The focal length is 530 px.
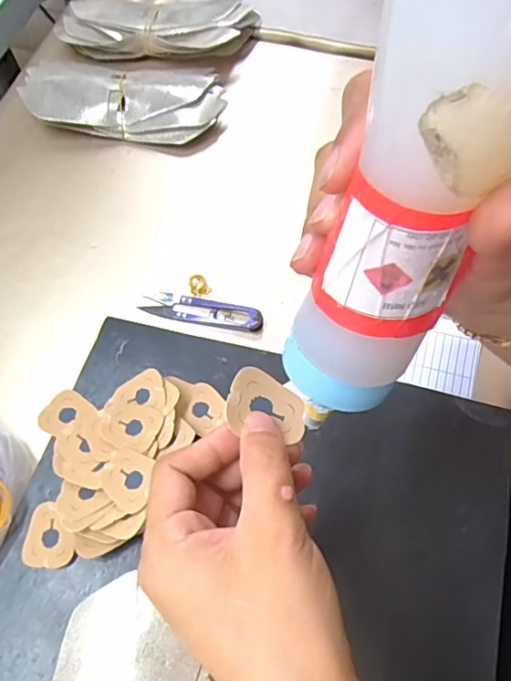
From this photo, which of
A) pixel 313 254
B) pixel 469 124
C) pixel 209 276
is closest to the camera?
pixel 469 124

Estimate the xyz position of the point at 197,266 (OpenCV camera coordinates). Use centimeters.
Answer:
(-4.8, -6.2, 43.9)

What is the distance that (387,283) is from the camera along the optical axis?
15.0 centimetres

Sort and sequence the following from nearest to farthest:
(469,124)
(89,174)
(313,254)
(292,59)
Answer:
(469,124) → (313,254) → (89,174) → (292,59)

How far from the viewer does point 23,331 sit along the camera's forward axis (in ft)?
1.374

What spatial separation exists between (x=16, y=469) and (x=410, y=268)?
0.314 m

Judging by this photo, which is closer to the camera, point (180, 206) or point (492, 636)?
point (492, 636)

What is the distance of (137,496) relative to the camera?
1.046 feet

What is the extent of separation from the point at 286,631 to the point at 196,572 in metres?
0.036

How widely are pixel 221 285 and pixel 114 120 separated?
0.204 metres

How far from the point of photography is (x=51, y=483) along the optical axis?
0.348 metres

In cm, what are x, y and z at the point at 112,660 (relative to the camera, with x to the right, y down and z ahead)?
(-7.6, 17.1, 28.1)

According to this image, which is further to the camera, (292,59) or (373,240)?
(292,59)

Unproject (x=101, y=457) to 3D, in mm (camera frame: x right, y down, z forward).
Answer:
(-99, 75, 338)

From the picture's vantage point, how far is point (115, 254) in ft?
1.485

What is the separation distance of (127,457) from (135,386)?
0.055 m

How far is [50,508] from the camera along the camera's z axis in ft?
1.107

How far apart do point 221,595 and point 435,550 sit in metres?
0.196

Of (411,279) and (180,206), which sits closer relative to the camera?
(411,279)

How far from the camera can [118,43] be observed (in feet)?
1.766

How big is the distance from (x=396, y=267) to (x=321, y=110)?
1.423ft

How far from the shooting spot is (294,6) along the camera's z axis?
57.3 centimetres

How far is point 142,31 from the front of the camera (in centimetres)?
53.2
